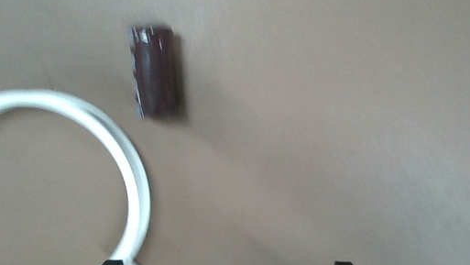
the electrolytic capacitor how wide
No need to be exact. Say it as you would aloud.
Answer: Three centimetres
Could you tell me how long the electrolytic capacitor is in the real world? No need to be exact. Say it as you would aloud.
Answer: Six centimetres
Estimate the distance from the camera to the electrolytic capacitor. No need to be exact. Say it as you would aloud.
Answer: Twenty-four centimetres
